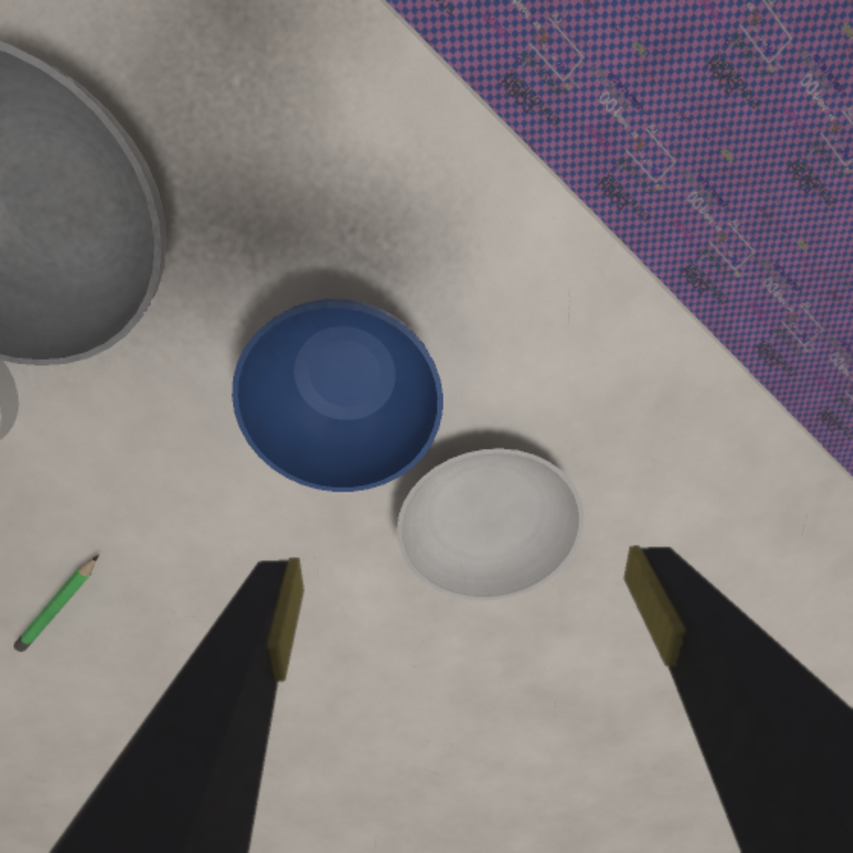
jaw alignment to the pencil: Left by 25.5 centimeters; down by 21.5 centimeters.
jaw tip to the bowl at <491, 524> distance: 27.8 centimeters.
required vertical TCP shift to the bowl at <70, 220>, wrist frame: Up by 3.6 centimeters.
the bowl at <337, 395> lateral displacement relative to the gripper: Left by 5.3 centimeters.
